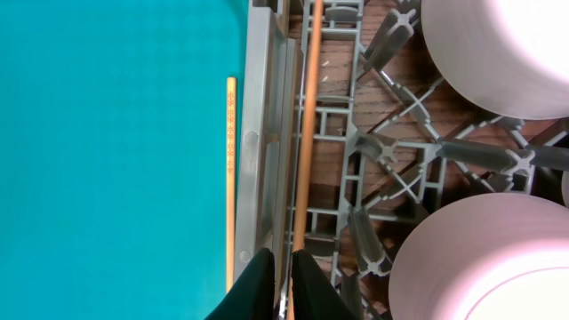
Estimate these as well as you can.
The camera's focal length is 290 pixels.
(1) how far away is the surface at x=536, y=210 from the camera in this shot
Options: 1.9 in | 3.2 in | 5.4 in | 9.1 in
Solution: 5.4 in
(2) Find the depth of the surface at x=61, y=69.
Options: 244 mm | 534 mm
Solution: 244 mm
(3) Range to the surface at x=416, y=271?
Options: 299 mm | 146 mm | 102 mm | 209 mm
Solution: 146 mm
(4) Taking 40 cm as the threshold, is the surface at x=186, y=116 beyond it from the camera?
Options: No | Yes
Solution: No
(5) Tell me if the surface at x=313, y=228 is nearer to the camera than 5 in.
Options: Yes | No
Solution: No
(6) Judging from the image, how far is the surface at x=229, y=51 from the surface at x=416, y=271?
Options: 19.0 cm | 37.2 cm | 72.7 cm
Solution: 19.0 cm
